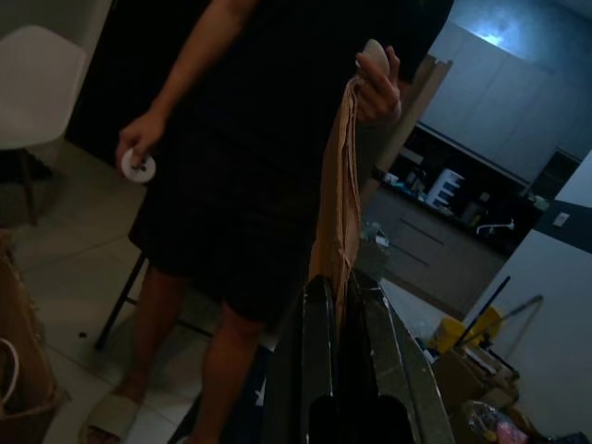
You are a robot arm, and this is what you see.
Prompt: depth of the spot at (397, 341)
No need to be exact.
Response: Around 3 inches.

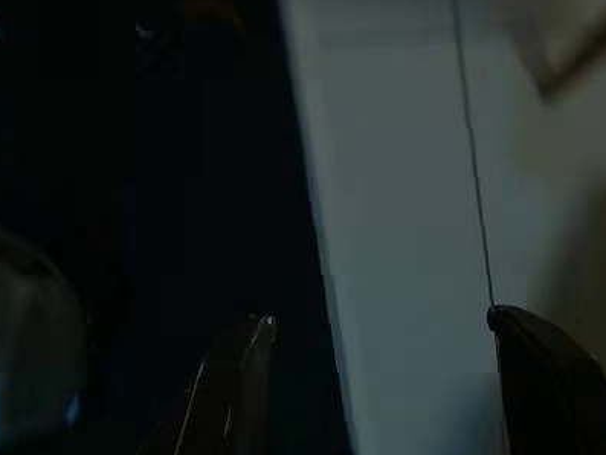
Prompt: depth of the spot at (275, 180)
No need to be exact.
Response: Around 28 inches.

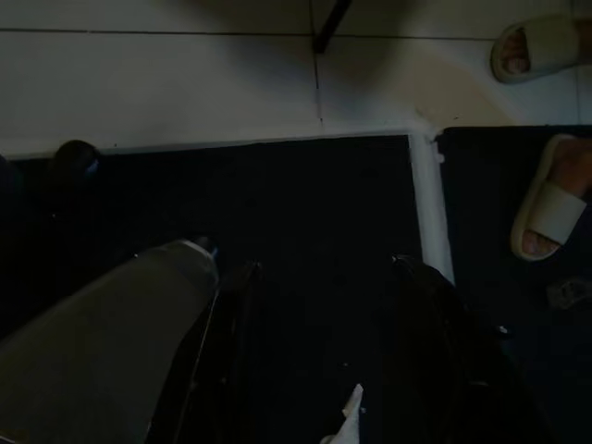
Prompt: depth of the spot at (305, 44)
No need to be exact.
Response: Around 26 inches.

